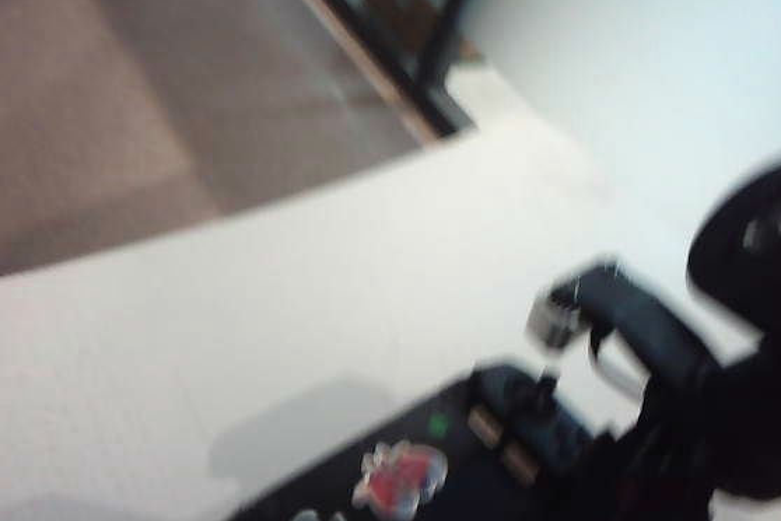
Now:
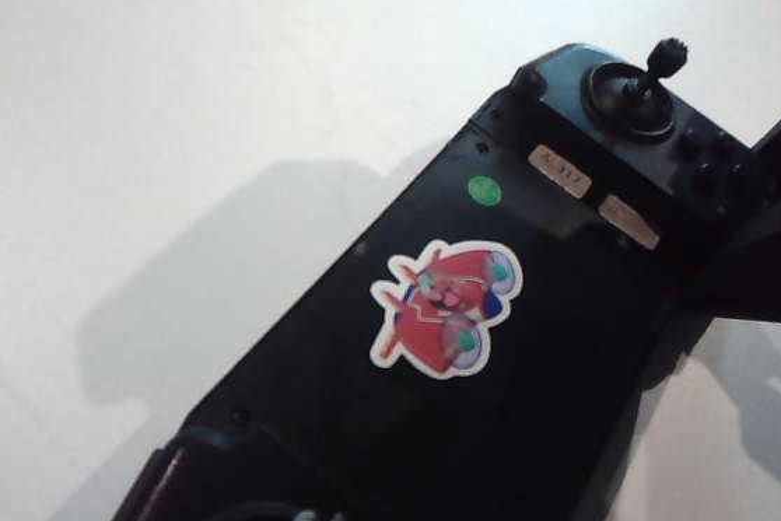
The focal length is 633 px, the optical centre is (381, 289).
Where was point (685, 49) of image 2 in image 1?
[557, 383]
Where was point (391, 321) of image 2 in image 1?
[367, 479]
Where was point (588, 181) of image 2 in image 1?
[497, 439]
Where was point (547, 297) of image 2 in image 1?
[455, 493]
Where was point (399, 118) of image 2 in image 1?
[415, 377]
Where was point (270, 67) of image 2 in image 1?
[353, 336]
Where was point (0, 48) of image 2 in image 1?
[228, 304]
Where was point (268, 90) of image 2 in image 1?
[348, 348]
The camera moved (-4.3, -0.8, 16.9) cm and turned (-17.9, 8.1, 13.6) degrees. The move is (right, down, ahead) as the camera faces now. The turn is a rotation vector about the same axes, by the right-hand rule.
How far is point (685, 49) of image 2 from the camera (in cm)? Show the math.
Same point in image 1: (557, 383)
Lens distortion: small
Without the rotation = (557, 383) rotated by (17.9, -8.1, -13.6) degrees = (459, 152)
Parallax in x = 459 - 685 = -226 px
Pixels from centre = 459 - 381 = 78 px
Depth = (focal length * move right - pixels from centre * move ahead) / parallax = (633 * (-4.3) - 78 * 16.9) / (-226) = (-2721.9 - 1318.2) / (-226) = -4040.1 / (-226) = 17.9 cm
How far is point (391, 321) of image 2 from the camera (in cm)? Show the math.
Same point in image 1: (367, 479)
Lens distortion: small
Without the rotation = (367, 479) rotated by (17.9, -8.1, -13.6) degrees = (300, 287)
Parallax in x = 300 - 391 = -91 px
Pixels from centre = 300 - 381 = -81 px
Depth = (focal length * move right - pixels from centre * move ahead) / parallax = (633 * (-4.3) - (-81) * 16.9) / (-91) = (-2721.9 - (-1368.9)) / (-91) = -1353 / (-91) = 14.9 cm
